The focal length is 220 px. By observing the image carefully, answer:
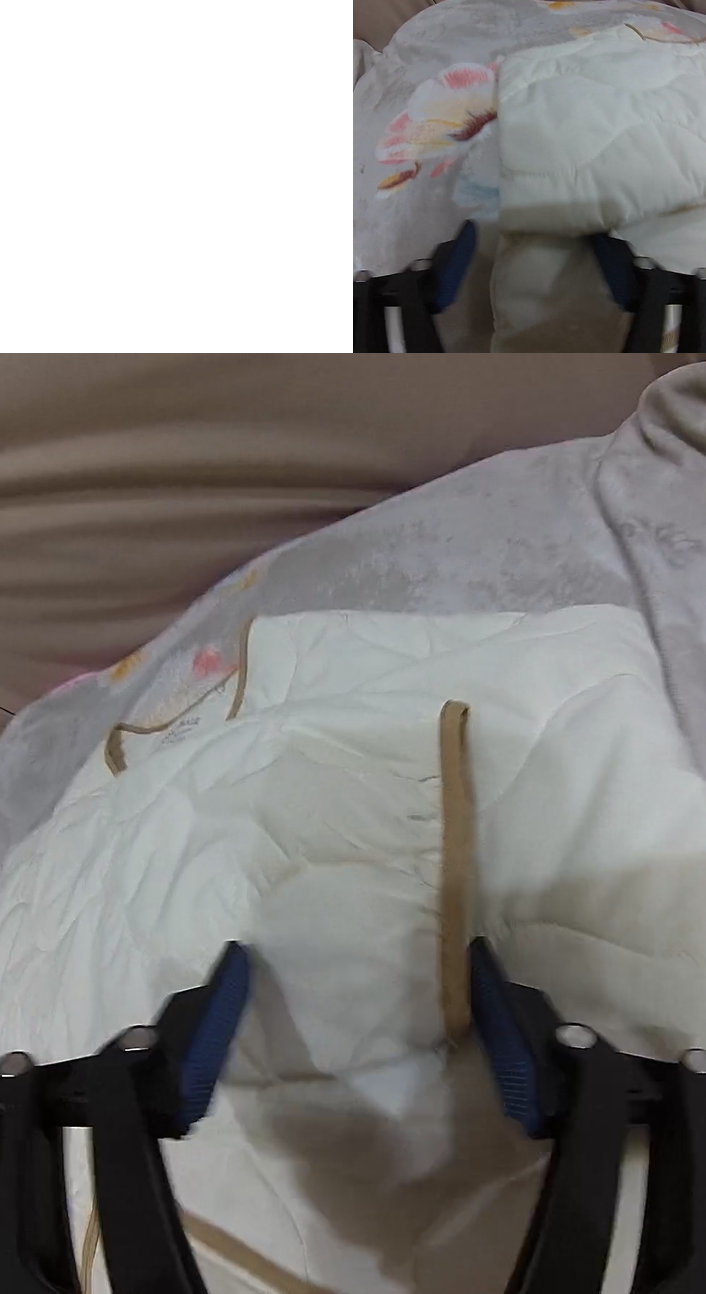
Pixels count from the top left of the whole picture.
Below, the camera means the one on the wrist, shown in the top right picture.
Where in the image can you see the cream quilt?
(620,132)

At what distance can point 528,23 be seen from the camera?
31.9 centimetres

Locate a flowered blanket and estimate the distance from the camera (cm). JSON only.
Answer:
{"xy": [397, 103], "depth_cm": 26.1}

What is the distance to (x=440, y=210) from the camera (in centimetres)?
15.8

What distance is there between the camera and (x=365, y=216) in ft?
0.536

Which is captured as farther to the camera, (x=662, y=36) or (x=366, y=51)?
(x=366, y=51)

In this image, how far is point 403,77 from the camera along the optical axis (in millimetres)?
285

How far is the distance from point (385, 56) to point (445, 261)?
1.462ft

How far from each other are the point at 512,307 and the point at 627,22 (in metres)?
0.405

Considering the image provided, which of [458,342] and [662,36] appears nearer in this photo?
[458,342]

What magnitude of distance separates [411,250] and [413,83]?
0.248 metres

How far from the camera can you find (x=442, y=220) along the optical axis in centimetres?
15.3

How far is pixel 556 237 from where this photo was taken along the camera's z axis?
0.112 meters

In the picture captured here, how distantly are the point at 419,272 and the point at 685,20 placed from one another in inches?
20.76

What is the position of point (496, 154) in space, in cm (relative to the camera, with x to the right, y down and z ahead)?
(-2.8, -1.9, 18.3)

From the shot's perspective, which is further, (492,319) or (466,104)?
(466,104)

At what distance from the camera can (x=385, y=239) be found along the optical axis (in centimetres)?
14.7

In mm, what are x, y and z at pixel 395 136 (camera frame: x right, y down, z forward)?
(-163, -47, 227)

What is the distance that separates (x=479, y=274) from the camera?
0.415 ft
